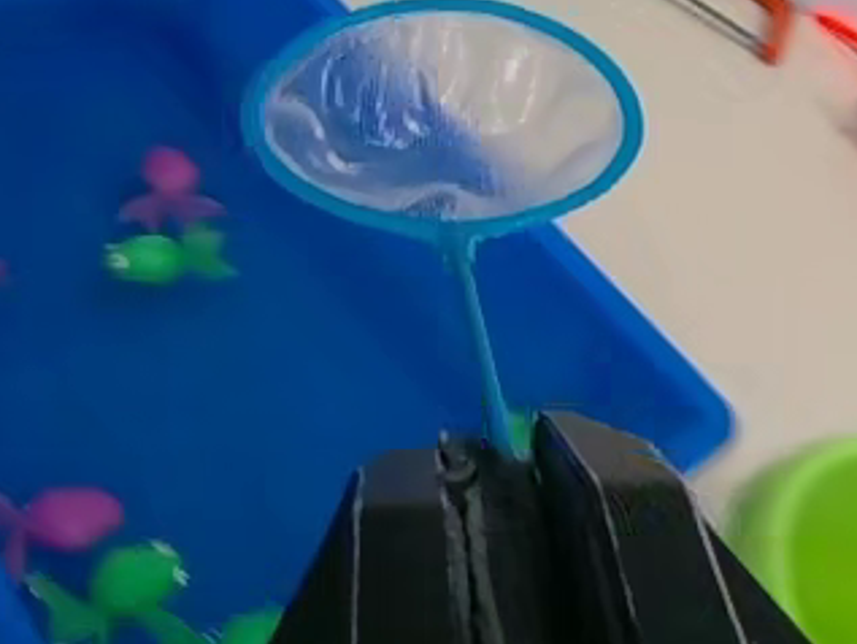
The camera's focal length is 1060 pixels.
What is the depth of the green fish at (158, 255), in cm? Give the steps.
Actual span ≈ 3.8 cm
Opposite edges: (103, 261), (219, 250)
Apparent span = sqrt((219 - 103)^2 + (261 - 250)^2) = 117 px
Distance from the camera = focal length * actual span / apparent span = 1060 * 3.8 / 117 = 34.4 cm
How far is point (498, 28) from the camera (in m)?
0.212
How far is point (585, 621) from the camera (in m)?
0.067
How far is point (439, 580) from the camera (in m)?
0.066
